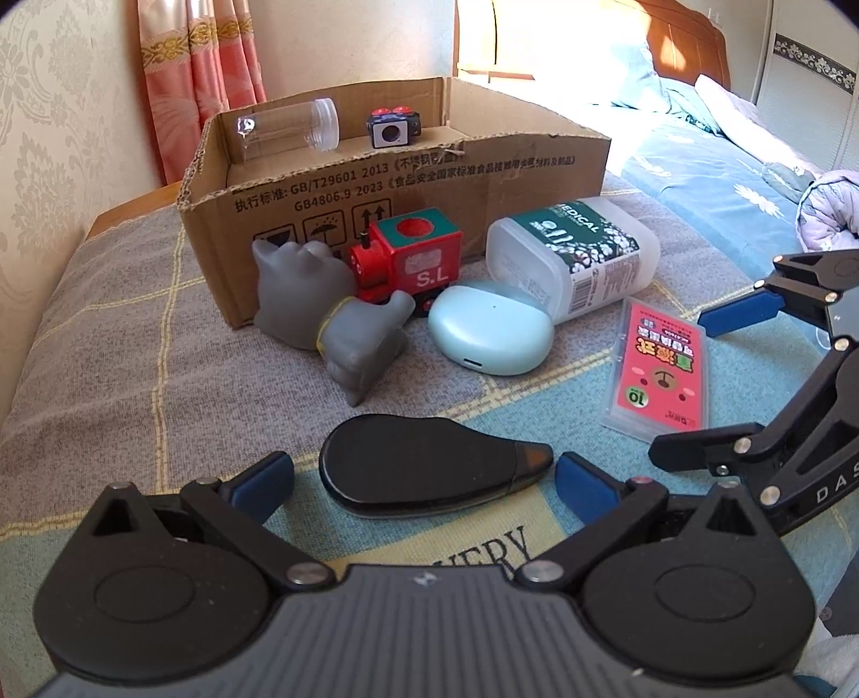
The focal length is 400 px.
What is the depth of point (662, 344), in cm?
18.1
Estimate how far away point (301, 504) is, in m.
0.14
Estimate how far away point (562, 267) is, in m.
0.17
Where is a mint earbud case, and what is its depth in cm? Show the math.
Position in the image: (492, 328)
Opposite edges: (431, 306), (551, 348)
Span in pixels = √((551 − 431)² + (348 − 306)²) = 127 px
Real span ≈ 5.8 cm
Distance from the camera = focal length × real span / span in pixels = 400 × 5.8 / 127 = 18.3 cm
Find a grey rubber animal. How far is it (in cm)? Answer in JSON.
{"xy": [322, 301], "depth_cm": 15.4}
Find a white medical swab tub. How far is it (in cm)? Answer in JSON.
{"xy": [580, 255], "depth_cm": 17.6}
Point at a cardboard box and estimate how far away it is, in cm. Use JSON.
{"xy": [376, 177], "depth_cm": 17.0}
